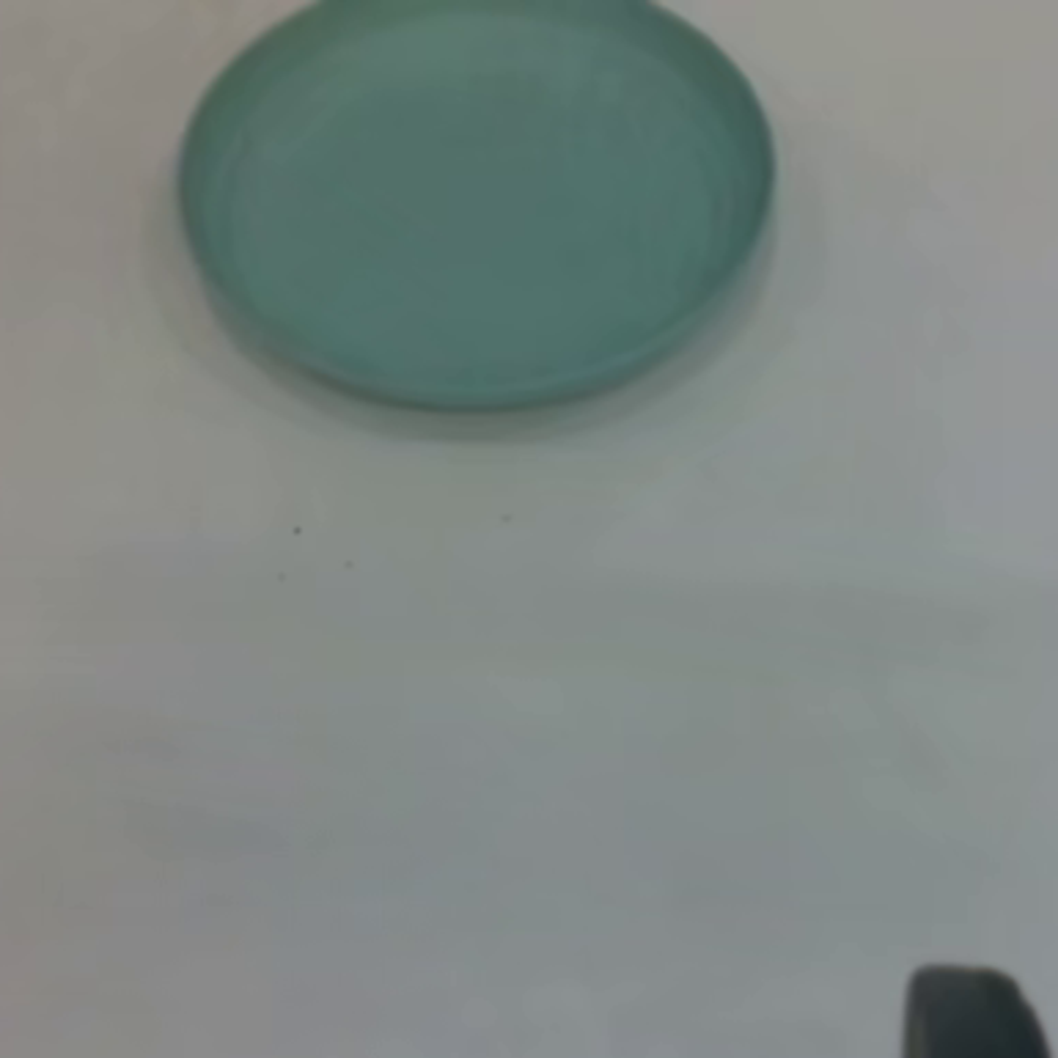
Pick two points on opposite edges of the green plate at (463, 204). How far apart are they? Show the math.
Real span ≈ 20.1 cm
Edge pixels: (182, 203), (768, 203)
Apparent span = 768 - 182 = 586 px
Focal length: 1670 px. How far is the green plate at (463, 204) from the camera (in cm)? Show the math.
Distance = focal length × real span / apparent span = 1670 × 20.1 / 586 = 57.3 cm
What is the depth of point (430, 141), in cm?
60.6
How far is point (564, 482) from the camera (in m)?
0.534
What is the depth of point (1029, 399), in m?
0.553
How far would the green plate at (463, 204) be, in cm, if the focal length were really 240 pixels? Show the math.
Distance = focal length × real span / apparent span = 240 × 20.1 / 586 = 8.2 cm
